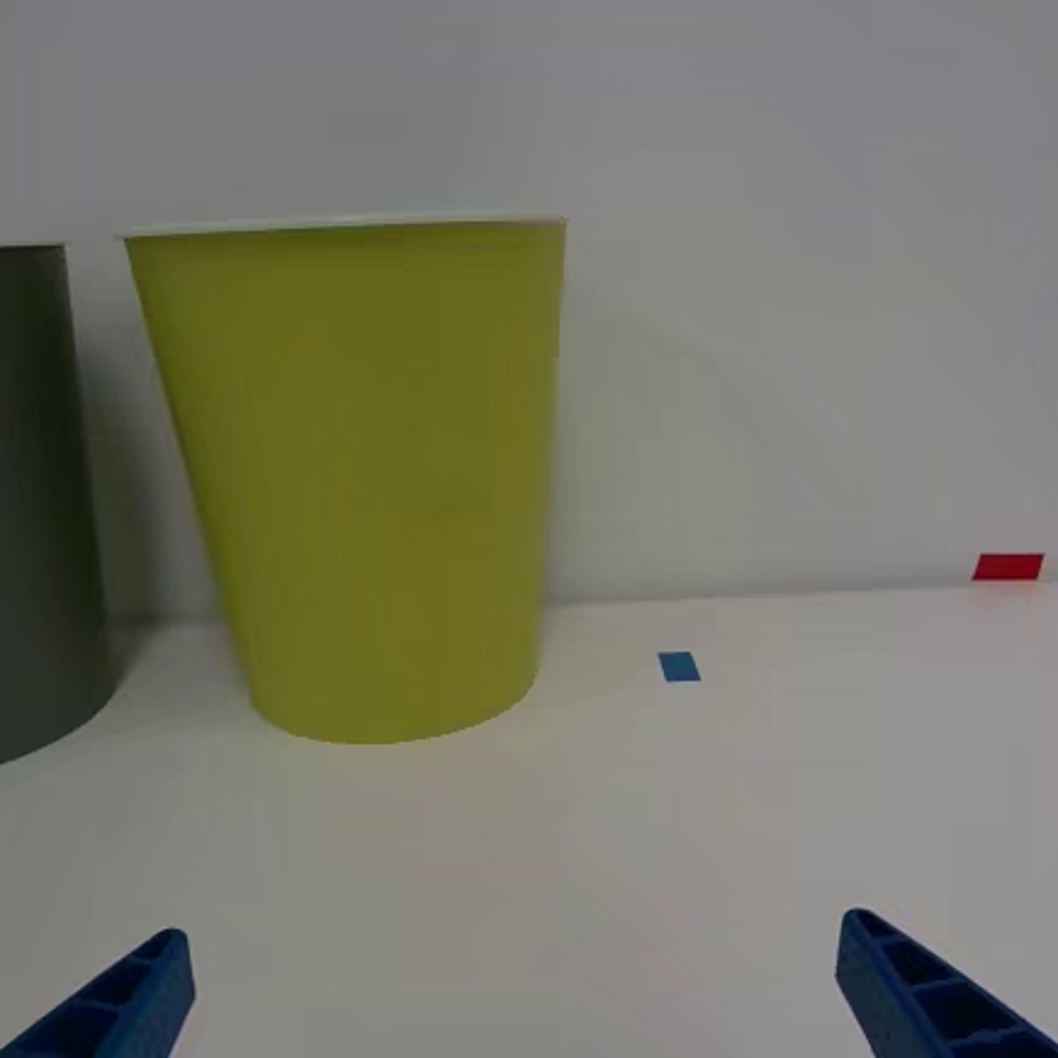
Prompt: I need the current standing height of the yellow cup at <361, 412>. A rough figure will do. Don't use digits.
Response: two hundred twenty-three millimetres

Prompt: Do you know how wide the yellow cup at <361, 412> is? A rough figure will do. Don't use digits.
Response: one hundred sixty-seven millimetres

